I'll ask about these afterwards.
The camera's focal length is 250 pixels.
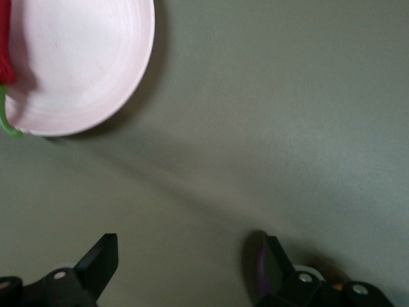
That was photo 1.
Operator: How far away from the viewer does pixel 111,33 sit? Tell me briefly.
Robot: It's about 0.224 metres away.
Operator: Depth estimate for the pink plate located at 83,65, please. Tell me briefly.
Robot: The camera is 0.230 metres from the pink plate located at 83,65.
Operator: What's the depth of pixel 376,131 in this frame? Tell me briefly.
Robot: I'd estimate 0.250 metres.
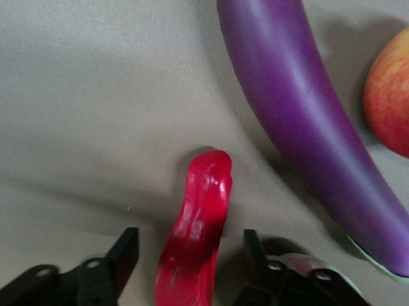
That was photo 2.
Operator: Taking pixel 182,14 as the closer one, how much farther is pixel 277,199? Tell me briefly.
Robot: Something like 0.033 metres.
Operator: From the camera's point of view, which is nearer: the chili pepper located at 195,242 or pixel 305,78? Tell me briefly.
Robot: That's pixel 305,78.
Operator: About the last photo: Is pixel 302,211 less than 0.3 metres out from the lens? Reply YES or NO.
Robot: YES
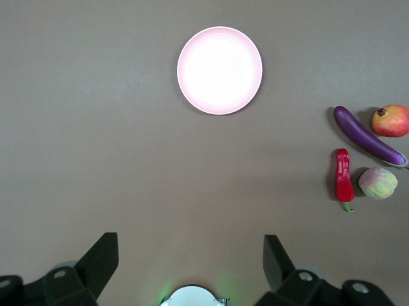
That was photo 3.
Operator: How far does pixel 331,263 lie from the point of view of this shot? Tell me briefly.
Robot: Roughly 0.692 metres from the viewpoint.
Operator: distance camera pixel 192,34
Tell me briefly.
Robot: Its depth is about 0.587 metres.
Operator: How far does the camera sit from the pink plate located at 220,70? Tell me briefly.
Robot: Roughly 0.595 metres from the viewpoint.
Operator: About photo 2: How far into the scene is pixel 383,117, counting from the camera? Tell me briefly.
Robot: I'd say 0.127 metres.
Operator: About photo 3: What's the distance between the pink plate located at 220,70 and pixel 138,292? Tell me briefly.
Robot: I'd say 0.663 metres.
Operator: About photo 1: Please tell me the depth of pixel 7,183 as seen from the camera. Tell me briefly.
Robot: Approximately 0.263 metres.
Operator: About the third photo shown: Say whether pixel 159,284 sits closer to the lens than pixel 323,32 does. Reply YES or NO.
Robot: NO
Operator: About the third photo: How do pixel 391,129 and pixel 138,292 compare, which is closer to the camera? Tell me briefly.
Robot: Should be pixel 391,129.
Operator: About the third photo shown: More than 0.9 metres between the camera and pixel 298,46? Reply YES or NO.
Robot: NO
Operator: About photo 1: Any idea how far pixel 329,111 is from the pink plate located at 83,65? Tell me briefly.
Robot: I get 0.241 metres.
